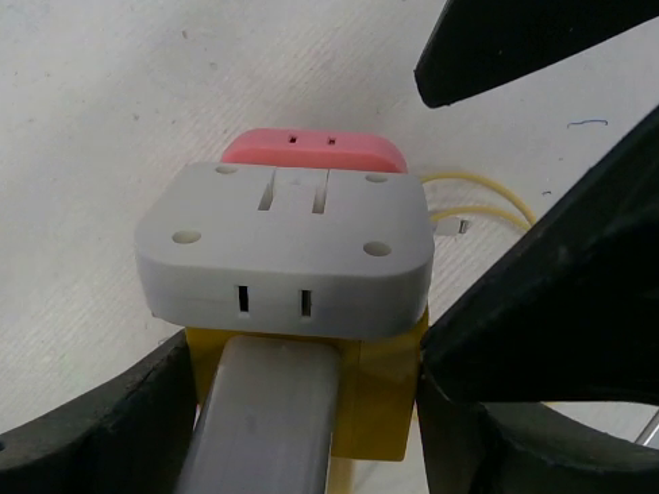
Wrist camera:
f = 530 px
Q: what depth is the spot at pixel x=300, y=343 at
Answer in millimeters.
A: Approximately 118 mm.
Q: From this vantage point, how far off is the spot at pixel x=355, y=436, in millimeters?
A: Approximately 140 mm.
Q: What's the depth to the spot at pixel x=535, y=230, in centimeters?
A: Approximately 6 cm.
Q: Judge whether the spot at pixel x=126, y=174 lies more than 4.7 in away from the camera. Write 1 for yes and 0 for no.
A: 1
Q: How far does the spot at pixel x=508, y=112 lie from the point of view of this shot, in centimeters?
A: Approximately 27 cm.
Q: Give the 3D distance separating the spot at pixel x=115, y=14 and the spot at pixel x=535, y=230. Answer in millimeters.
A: Approximately 235 mm.
